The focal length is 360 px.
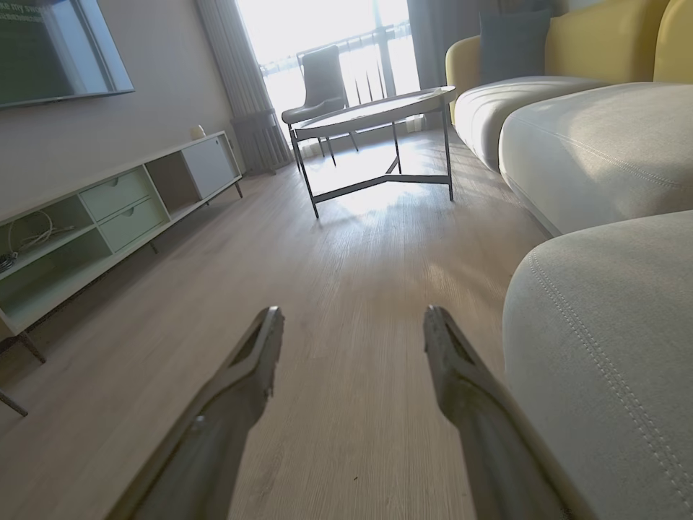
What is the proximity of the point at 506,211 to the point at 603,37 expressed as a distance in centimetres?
96.4

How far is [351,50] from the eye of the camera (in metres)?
3.262

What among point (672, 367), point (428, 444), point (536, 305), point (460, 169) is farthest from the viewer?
point (460, 169)

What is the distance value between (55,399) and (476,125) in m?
2.028

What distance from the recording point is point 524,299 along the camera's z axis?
46.6cm

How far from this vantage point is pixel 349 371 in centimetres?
84.4

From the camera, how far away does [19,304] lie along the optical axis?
134.1 centimetres

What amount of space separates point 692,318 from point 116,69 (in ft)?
9.133

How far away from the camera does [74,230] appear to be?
151.1 centimetres

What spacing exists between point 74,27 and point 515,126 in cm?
232.8

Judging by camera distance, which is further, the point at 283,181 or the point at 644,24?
the point at 283,181

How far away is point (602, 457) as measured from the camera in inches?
11.40

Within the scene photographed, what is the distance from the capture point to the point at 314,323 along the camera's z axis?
1049mm

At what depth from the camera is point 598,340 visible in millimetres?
320

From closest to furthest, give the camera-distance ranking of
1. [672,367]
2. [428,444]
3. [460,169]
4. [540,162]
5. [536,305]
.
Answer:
[672,367] → [536,305] → [428,444] → [540,162] → [460,169]

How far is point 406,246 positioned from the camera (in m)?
1.319

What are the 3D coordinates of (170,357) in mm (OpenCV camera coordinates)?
(-543, 301, 1108)

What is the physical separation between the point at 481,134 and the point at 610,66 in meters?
0.579

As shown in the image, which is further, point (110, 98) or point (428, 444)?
point (110, 98)

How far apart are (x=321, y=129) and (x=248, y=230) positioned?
0.775m

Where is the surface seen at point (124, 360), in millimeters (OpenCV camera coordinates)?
(-720, 327, 1160)

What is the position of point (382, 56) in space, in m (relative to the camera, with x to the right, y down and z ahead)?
(0.333, -1.883, 3.275)

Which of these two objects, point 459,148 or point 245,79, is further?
point 245,79
